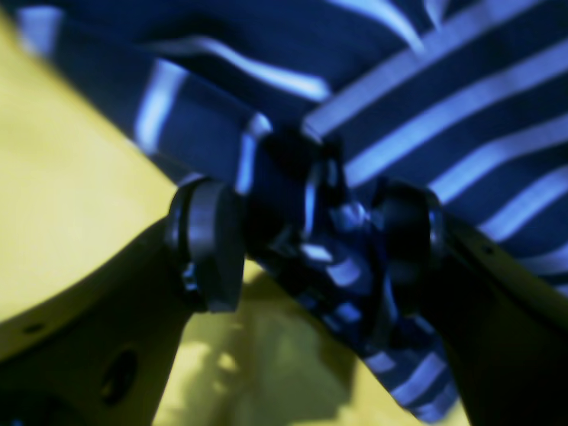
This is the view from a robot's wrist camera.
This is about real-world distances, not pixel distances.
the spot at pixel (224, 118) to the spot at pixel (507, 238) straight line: 13 centimeters
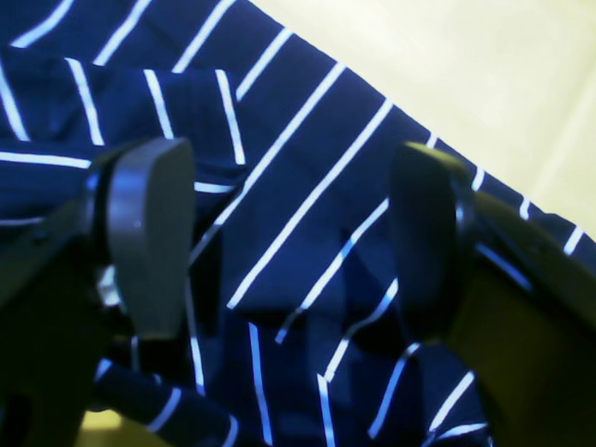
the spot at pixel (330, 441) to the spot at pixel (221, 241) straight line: 9 centimeters
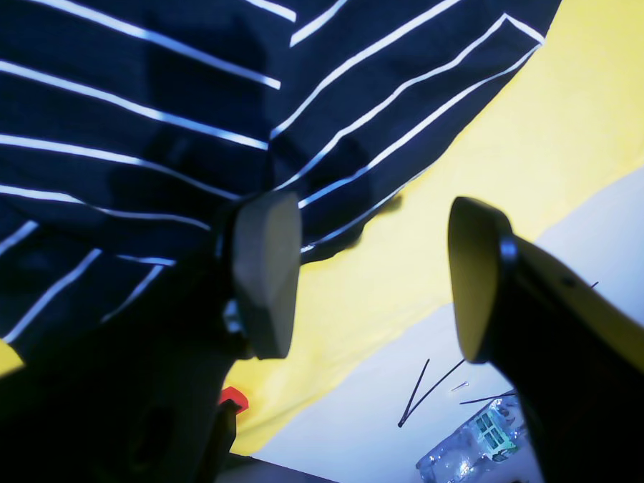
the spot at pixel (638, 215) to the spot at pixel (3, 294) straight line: 50 centimeters
